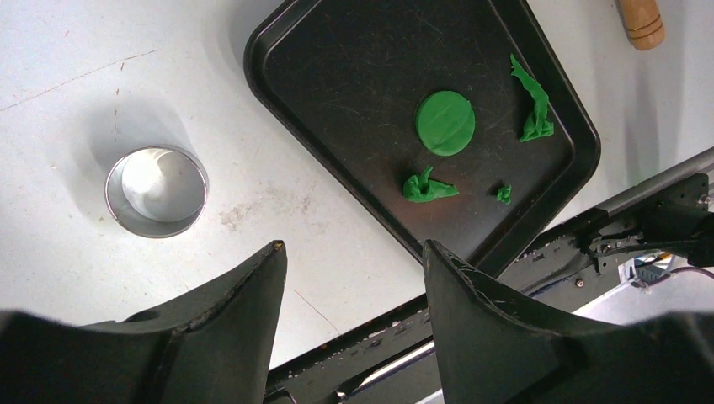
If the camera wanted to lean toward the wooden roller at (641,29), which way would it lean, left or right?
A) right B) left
A
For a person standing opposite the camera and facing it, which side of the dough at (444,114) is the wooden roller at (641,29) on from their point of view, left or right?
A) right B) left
B
